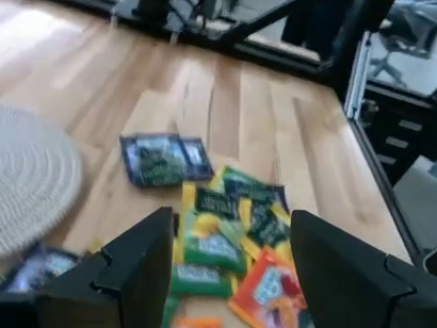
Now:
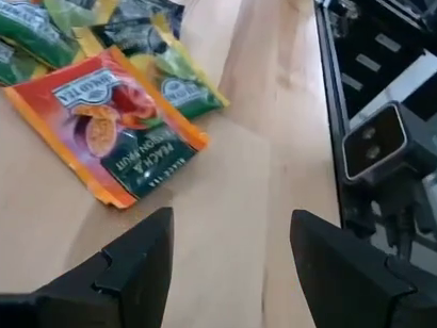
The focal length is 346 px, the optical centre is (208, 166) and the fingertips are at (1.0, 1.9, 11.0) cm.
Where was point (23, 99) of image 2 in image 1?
[239, 307]
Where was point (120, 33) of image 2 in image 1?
[263, 230]
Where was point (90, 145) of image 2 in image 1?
out of view
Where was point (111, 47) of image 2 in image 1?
[264, 245]
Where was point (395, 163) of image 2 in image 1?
out of view
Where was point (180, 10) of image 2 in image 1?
[282, 189]
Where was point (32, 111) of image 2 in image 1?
[246, 314]
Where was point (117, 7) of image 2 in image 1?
[252, 210]
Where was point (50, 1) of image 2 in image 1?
[222, 227]
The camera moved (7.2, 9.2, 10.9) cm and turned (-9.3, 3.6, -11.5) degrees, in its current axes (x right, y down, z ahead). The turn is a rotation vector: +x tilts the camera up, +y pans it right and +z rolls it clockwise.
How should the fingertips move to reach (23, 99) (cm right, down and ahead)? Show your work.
Match in image 1: (239, 307)
Lens distortion: small
Without the rotation = (239, 307) rotated by (9.3, -3.6, 11.5) degrees = (194, 246)
Parallax in x = 194 - 23 = 171 px
Pixels from centre = 194 - 208 = -14 px
Depth = (focal length * move right - pixels from centre * move ahead) / parallax = (346 * 7.2 - (-14) * 10.9) / 171 = (2491.2 - (-152.6)) / 171 = 2643.8 / 171 = 15.5 cm
Right of the camera = (x - centre x) * depth / focal length = (23 - 208) * 15.5 / 346 = -8.3 cm
Down from the camera = (y - centre y) * depth / focal length = (99 - 166) * 15.5 / 346 = -3.0 cm
From the fingertips = (right, down, depth) - fingertips = (-8.3, -3.0, 15.5) - (1.0, 1.9, 11.0) = (-9.3, -4.9, 4.5) cm
If I closed now, would that point be between the fingertips? no
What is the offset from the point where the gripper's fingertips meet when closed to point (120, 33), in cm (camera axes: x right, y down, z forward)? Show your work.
Match in image 1: (263, 230)
Lens distortion: small
Without the rotation = (263, 230) rotated by (9.3, -3.6, 11.5) degrees = (232, 180)
Parallax in y = 180 - 33 = 147 px
Pixels from centre = 180 - 166 = 14 px
Depth = (focal length * move down - pixels from centre * move ahead) / parallax = (346 * 9.2 - 14 * 10.9) / 147 = (3183.2 - 152.6) / 147 = 3030.6 / 147 = 20.6 cm
Right of the camera = (x - centre x) * depth / focal length = (120 - 208) * 20.6 / 346 = -5.2 cm
Down from the camera = (y - centre y) * depth / focal length = (33 - 166) * 20.6 / 346 = -7.9 cm
From the fingertips = (right, down, depth) - fingertips = (-5.2, -7.9, 20.6) - (1.0, 1.9, 11.0) = (-6.2, -9.8, 9.6) cm
If I closed now, would that point be between the fingertips? no
